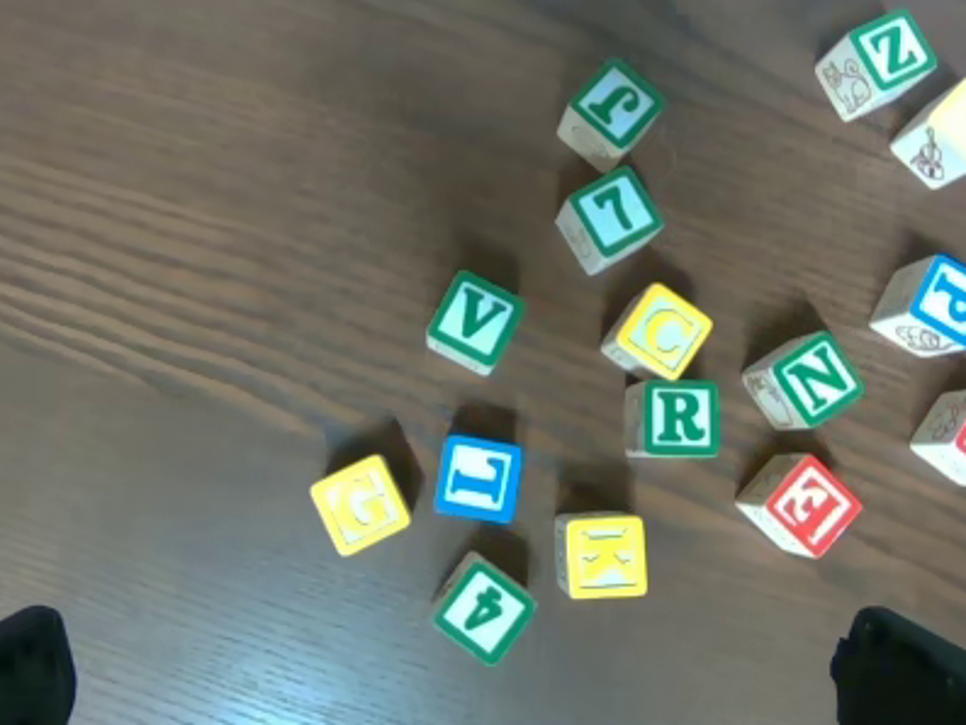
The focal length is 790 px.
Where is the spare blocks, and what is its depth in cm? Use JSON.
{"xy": [675, 419], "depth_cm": 31.2}
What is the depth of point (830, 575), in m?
0.338
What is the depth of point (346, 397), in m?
0.339
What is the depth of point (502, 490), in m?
0.306
